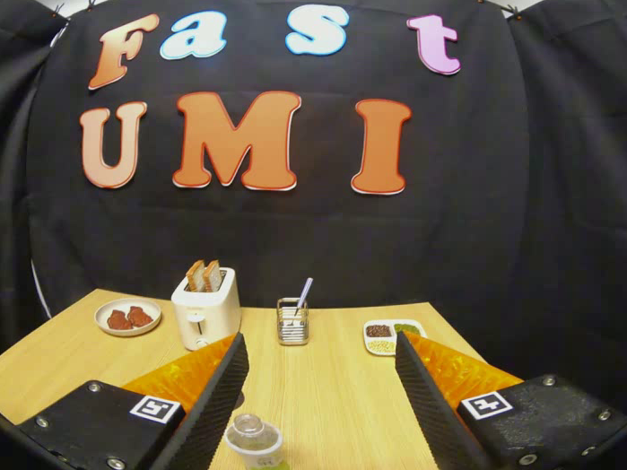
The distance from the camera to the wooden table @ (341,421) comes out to 40.3 centimetres.
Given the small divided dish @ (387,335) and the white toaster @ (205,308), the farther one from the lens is the small divided dish.
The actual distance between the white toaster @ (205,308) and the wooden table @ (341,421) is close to 35.5 centimetres.
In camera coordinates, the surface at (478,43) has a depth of 70.5 centimetres.
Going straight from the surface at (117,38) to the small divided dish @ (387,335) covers 143.6 centimetres.
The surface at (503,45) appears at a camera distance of 69.1 centimetres.
